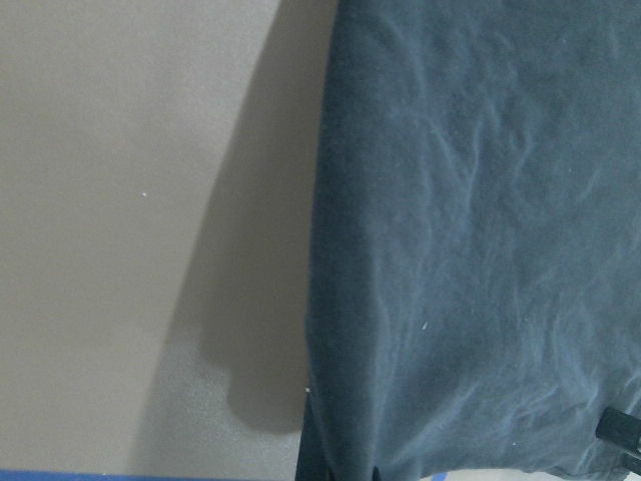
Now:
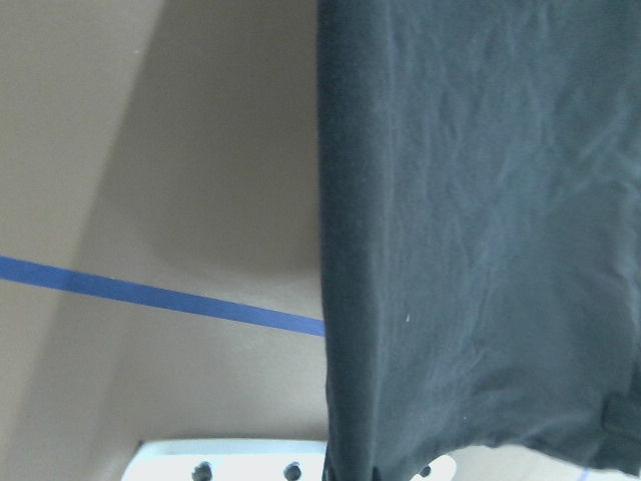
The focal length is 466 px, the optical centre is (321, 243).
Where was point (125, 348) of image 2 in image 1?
out of view
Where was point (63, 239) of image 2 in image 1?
[31, 430]
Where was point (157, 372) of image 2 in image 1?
out of view
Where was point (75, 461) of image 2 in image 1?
out of view
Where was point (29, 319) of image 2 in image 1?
out of view
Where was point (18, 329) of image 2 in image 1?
out of view
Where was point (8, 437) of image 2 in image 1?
out of view
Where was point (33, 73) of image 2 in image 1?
out of view
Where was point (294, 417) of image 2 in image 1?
out of view
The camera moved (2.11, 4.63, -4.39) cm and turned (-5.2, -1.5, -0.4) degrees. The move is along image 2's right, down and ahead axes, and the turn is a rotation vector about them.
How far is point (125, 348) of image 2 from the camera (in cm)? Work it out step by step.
Match in image 1: out of view, so can't triangulate
Depth by eye ≈ 22.5 cm
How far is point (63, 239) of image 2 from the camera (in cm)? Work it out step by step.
Match in image 1: (31, 430)
Lens distortion: small
With the camera's turn undone = (31, 430) rotated by (5.2, 1.5, 0.4) degrees = (55, 378)
Shift in y = 378 − 239 = 139 px
Pixels from centre = 378 − 243 = 135 px
Depth = (focal length × move down − pixels from centre × move ahead) / shift = (466 × 4.63 − 135 × (-4.39)) / 139 = (2157.58 − (-592.65)) / 139 = 2750.23 / 139 = 19.8 cm
